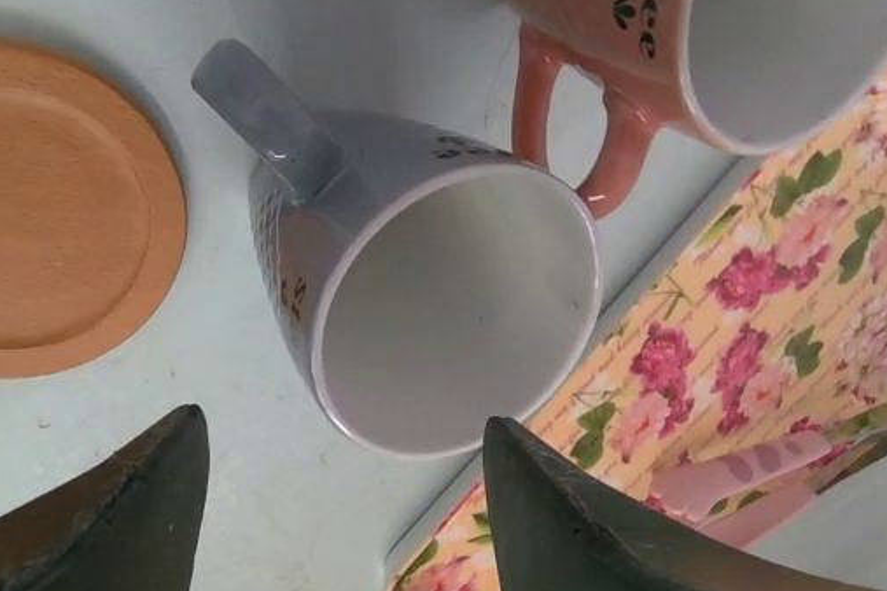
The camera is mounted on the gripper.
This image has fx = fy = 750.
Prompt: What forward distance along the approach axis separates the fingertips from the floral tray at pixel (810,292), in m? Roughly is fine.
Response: Still 0.15 m.

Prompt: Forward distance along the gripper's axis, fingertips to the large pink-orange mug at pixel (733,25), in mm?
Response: 92 mm from the fingertips.

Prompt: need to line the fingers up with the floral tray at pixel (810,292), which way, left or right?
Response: Right, no doubt.

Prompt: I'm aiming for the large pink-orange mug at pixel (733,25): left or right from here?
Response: For the large pink-orange mug at pixel (733,25), it's right.

